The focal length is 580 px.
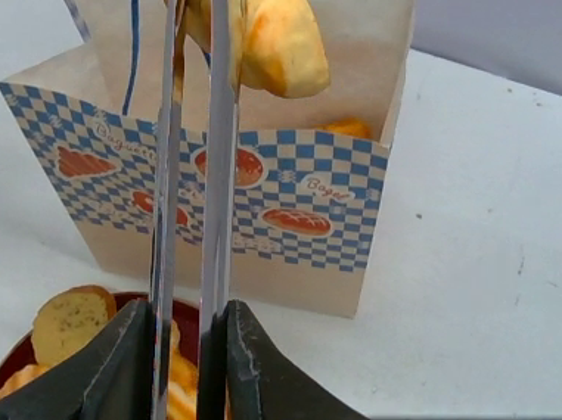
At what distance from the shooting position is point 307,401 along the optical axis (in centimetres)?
8.4

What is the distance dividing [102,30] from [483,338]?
0.45m

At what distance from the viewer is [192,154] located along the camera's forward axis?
0.38 m

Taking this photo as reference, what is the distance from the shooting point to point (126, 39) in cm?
43.8

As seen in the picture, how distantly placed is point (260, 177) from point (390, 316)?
0.868 feet

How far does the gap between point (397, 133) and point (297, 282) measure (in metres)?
0.25

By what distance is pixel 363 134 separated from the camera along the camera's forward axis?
0.56m

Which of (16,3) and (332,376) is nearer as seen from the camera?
(332,376)

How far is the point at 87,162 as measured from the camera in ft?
1.43

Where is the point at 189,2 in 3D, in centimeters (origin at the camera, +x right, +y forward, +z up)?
(-2.6, 16.3, 5.8)

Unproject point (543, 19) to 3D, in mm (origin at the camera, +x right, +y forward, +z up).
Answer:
(279, 667, 203)

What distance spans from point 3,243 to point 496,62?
627 mm

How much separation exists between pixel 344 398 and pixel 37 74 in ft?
1.29

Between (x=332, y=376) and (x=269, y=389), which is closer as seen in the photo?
(x=269, y=389)

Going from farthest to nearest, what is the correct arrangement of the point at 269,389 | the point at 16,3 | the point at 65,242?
the point at 16,3
the point at 65,242
the point at 269,389

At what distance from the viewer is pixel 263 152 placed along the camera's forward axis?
0.38 meters

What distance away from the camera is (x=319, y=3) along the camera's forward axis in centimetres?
44.8

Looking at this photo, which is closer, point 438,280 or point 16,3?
point 438,280

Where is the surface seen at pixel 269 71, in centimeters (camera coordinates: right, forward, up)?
(-0.3, 15.6, 3.6)

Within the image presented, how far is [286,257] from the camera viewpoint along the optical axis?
1.639 feet

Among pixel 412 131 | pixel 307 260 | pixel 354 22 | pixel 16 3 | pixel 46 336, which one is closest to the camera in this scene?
pixel 354 22

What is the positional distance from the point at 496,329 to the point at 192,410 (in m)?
0.30

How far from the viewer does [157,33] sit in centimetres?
45.5
